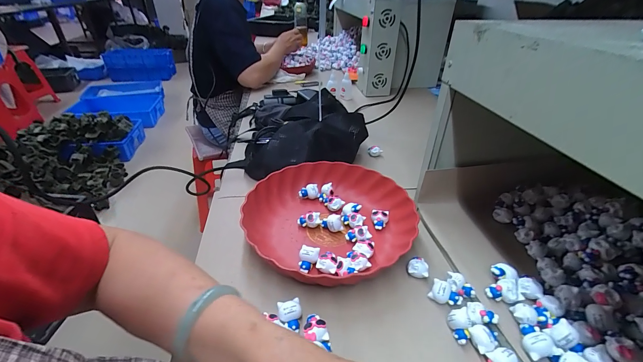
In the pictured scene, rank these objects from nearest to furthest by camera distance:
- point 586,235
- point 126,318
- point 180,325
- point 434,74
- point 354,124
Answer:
point 180,325 < point 126,318 < point 586,235 < point 354,124 < point 434,74

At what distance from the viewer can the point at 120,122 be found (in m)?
2.212

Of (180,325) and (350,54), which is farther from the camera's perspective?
(350,54)

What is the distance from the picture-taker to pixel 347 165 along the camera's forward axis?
1.721 ft

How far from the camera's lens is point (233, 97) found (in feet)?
3.903

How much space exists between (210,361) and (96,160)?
2291 millimetres

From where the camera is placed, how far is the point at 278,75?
1.160 meters

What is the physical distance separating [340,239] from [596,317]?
11.45 inches

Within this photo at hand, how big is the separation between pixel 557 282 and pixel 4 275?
50.6 centimetres

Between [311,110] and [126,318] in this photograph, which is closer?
[126,318]

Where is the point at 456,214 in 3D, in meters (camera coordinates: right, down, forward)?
(0.210, 0.052, 0.462)

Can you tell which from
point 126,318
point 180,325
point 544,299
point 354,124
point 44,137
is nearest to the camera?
point 180,325

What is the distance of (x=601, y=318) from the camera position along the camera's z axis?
0.303 metres

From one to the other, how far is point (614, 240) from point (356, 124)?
0.464m

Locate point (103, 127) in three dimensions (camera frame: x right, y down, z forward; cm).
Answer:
(-156.6, -38.5, 213.5)

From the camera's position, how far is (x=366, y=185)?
1.695ft

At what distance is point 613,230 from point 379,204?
0.302m

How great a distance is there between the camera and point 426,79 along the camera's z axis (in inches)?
42.17

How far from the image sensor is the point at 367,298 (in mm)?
362

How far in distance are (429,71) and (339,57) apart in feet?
1.671

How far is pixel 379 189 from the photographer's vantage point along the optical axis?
1.647 feet

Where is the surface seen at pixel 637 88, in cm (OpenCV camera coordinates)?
(42.5, -12.5, 40.0)

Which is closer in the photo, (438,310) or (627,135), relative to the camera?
(438,310)
